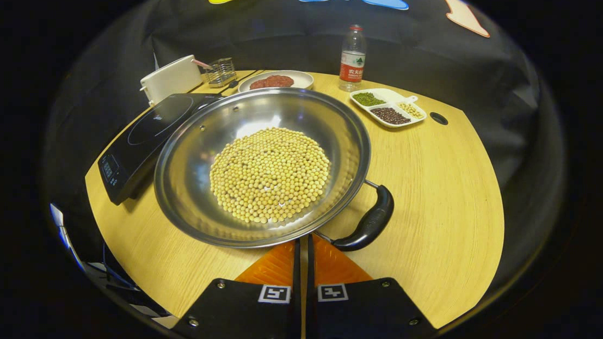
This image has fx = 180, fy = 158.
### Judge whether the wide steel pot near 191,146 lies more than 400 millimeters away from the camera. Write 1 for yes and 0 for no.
0

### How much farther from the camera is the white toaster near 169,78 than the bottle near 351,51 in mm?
59

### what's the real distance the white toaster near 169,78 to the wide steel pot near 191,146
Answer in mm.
444

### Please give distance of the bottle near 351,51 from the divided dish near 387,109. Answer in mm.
187

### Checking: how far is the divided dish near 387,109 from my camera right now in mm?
333

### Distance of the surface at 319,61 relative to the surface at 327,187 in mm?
530

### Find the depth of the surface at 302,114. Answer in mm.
258

